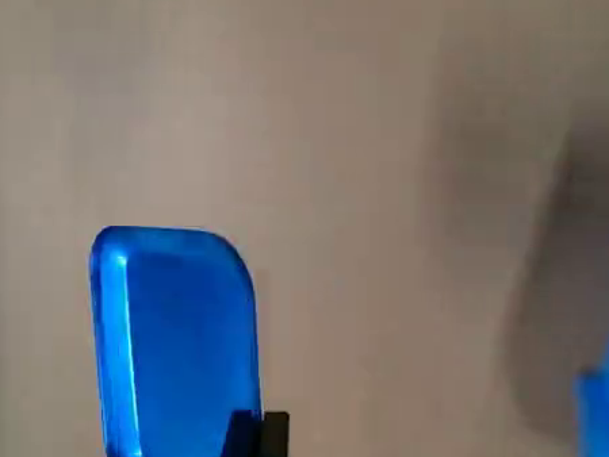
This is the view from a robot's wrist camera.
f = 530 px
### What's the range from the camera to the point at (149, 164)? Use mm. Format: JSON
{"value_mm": 376}

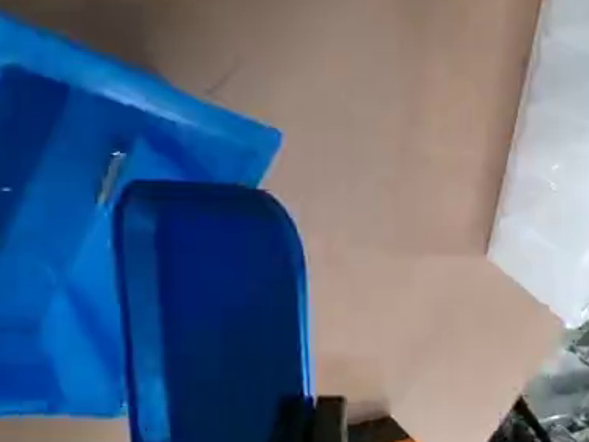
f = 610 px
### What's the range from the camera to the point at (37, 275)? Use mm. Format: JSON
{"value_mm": 296}

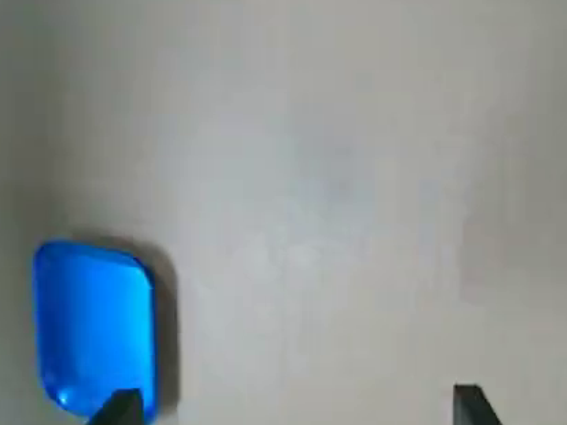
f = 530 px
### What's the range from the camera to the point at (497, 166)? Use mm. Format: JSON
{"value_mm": 215}

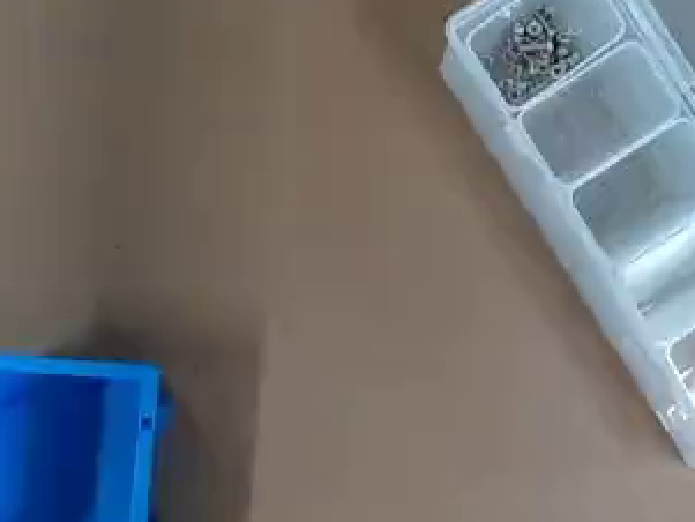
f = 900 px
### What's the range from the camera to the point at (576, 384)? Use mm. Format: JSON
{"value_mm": 629}

